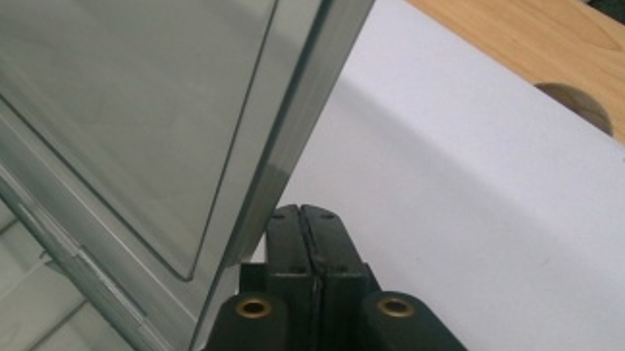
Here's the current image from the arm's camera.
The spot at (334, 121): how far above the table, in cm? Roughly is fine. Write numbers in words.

zero centimetres

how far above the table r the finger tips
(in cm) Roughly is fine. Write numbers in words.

six centimetres

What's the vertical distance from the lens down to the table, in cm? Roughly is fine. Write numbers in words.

sixteen centimetres

